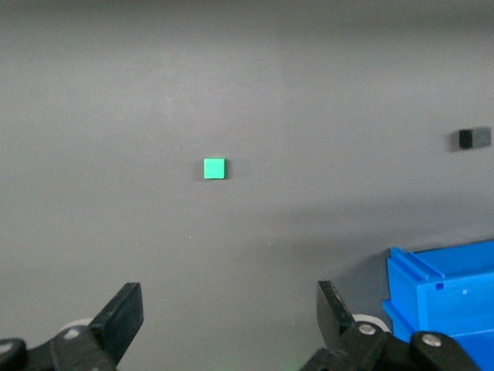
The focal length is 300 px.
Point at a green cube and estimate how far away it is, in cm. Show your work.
Position in the image: (213, 167)
Edges: (203, 168), (225, 168)
Span in the image = 225 - 203 = 22 px
Actual span ≈ 4.2 cm
Depth = focal length · actual span / span in the image = 300 · 4.2 / 22 = 57.3 cm
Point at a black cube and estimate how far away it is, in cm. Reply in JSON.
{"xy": [468, 139], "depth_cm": 55.6}
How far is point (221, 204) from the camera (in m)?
0.59
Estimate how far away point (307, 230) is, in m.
0.60
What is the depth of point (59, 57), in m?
0.54
